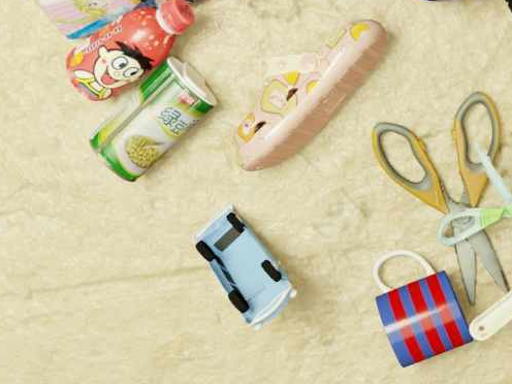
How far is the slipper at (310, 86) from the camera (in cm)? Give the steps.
Opposite edges: (370, 19), (240, 166)
True size across the view ≈ 19.5 cm
Size in pixels = √((370 − 240)² + (166 − 19)²) = 196 px
Focal length ≈ 950 px
Distance = focal length × true size / size in pixels = 950 × 19.5 / 196 = 94.5 cm
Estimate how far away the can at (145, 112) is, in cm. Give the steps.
Opposite edges: (106, 163), (199, 74)
True size across the view ≈ 13.0 cm
Size in pixels = √((199 − 106)² + (163 − 74)²) = 129 px
Distance = focal length × true size / size in pixels = 950 × 13.0 / 129 = 95.7 cm
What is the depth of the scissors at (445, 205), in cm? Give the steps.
Opposite edges: (414, 133), (470, 303)
True size across the view ≈ 18.4 cm
Size in pixels = √((470 − 414)² + (303 − 133)²) = 179 px
Distance = focal length × true size / size in pixels = 950 × 18.4 / 179 = 97.7 cm
